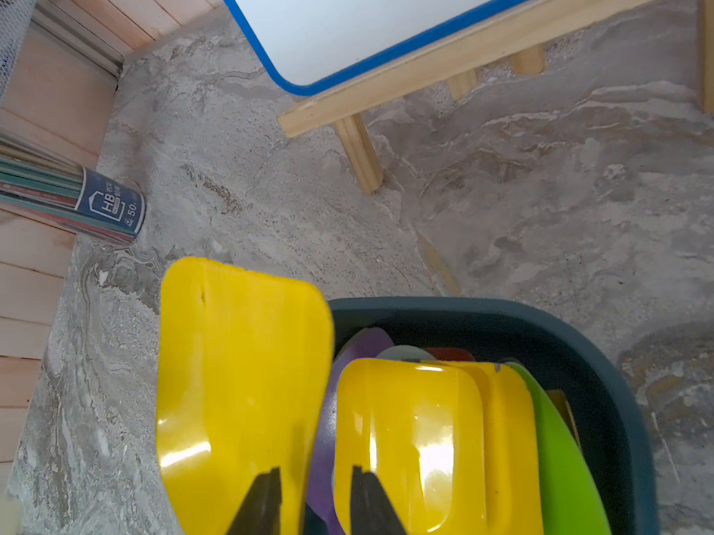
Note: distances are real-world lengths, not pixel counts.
The straight-line distance between point x=120, y=386 and point x=630, y=233 is 437 millimetres.
In the real scene, point x=576, y=151 and point x=34, y=222 are separated by 673 millimetres, point to point.
Compared with point x=630, y=233, point x=20, y=31 is farther from the lens by 227 millimetres.
The depth of point x=155, y=71 is 517 millimetres.
The distance from point x=155, y=71 to point x=20, y=31 is 152 millimetres.
Looking through the camera, point x=712, y=247 is about 196 millimetres away.
Seen from the camera, of point x=120, y=386 and point x=576, y=151 the further one is point x=120, y=386.
